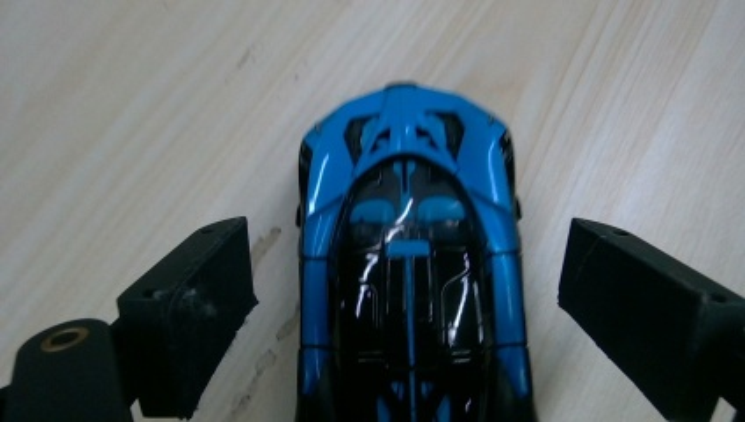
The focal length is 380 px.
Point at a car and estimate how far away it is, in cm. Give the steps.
Location: (412, 356)
Edge pixels: (299, 252), (519, 252)
Apparent span = 519 - 299 = 220 px
Physical span: about 6.0 cm
Distance = focal length * physical span / apparent span = 380 * 6.0 / 220 = 10.4 cm
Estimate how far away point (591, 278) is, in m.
0.085
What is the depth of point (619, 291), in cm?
7.7
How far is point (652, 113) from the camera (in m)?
0.138
